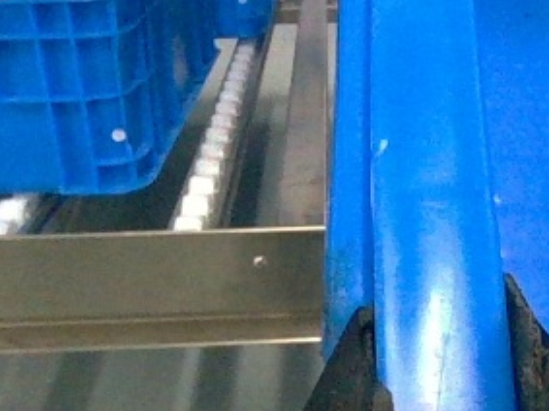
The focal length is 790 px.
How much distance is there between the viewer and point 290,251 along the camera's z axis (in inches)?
22.74

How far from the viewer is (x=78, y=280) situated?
0.604 meters

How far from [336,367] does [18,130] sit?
1.996ft

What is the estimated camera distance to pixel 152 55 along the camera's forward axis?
667 mm

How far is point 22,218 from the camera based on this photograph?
0.663m

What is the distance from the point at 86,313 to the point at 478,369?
56.9cm

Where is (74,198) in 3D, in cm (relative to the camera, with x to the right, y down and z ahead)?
(-17.5, -0.7, 72.4)

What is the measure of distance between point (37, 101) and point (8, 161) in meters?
0.070

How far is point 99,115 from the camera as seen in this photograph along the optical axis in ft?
2.051

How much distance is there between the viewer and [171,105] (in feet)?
2.450

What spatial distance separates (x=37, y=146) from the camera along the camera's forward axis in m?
0.653

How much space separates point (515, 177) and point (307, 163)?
0.418 meters

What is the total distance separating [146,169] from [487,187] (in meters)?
0.595

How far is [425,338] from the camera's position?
85 millimetres

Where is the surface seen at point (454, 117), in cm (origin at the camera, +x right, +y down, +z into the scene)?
(2.3, -1.1, 9.8)

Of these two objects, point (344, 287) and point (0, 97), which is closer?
point (344, 287)

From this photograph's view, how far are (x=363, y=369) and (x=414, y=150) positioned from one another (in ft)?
0.101

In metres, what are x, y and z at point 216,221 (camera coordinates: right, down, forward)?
(-0.047, 0.013, 0.672)

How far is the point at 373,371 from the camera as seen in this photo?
8.0 cm
